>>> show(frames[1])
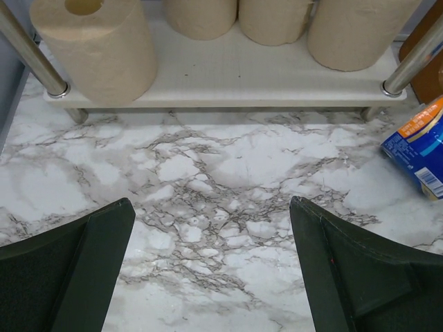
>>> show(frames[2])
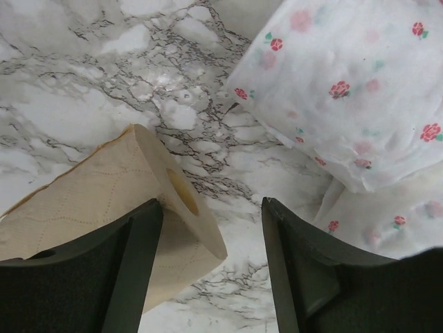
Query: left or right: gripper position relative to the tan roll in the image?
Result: right
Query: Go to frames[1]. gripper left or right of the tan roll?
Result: right
